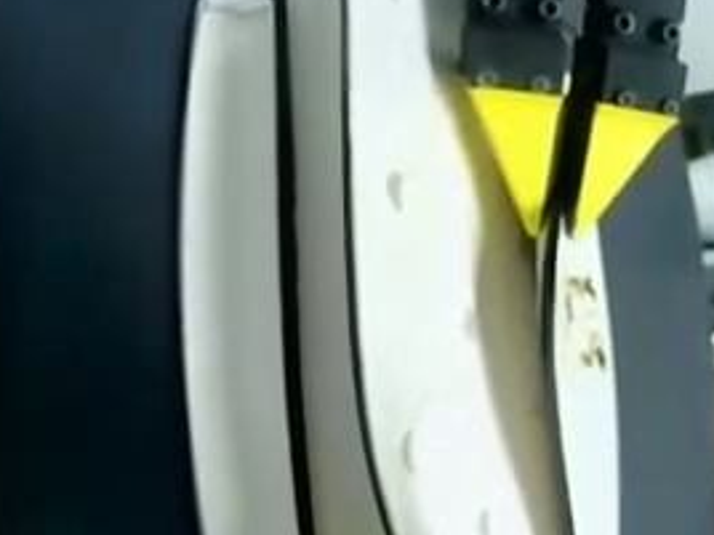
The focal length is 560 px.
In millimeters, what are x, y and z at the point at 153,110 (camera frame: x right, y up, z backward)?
(-50, 39, -128)

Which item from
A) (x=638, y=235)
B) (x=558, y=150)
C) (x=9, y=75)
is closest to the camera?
(x=9, y=75)

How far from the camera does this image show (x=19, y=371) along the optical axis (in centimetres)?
9.7

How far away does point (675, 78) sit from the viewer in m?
0.112

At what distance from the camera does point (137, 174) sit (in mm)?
124

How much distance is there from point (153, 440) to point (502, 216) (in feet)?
0.325

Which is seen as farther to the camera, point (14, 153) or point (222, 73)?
point (222, 73)

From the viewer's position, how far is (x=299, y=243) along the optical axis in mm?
148

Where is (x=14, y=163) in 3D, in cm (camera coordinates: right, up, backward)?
(-7.3, 2.4, -10.3)

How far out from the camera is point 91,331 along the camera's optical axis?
0.110 metres

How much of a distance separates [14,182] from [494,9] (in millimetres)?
106

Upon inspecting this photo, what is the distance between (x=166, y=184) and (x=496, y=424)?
96mm

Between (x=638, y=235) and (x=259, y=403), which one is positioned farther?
(x=638, y=235)

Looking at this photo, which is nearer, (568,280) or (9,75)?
(9,75)

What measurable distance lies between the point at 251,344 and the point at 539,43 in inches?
3.78

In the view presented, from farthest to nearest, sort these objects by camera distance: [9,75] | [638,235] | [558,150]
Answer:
1. [638,235]
2. [558,150]
3. [9,75]

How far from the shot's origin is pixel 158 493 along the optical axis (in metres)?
0.113

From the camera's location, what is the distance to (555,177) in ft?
0.422

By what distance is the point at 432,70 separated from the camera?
12.6 centimetres

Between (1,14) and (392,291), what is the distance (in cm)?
11.0

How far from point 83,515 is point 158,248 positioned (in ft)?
0.200

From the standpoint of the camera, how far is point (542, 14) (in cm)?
10.8

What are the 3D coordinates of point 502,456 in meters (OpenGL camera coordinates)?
(0.034, -0.044, -0.125)
